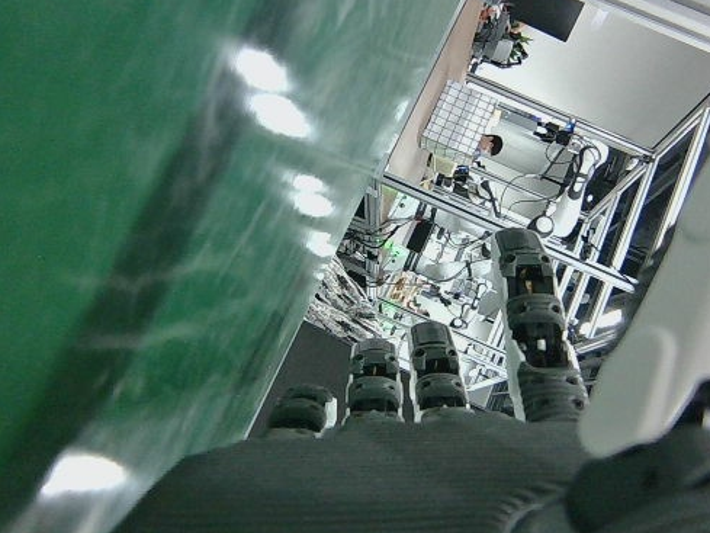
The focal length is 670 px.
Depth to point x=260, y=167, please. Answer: 5.2 in
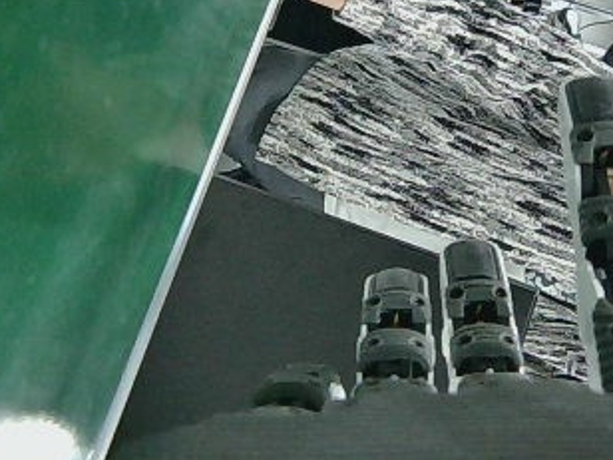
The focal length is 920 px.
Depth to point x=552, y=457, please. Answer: 3.4 in
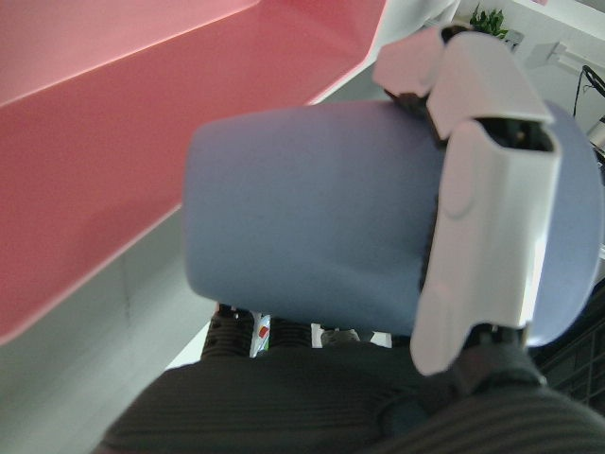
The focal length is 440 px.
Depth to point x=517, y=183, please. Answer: 2.8 in
